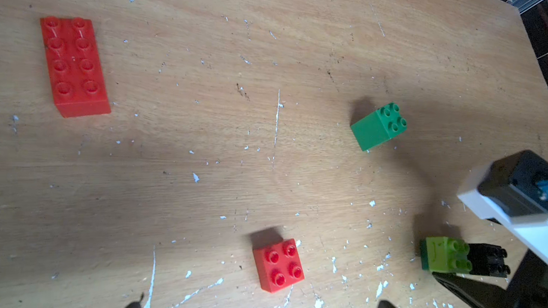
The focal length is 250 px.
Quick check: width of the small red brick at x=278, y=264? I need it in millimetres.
36 mm
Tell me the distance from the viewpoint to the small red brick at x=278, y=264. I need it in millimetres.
201 mm
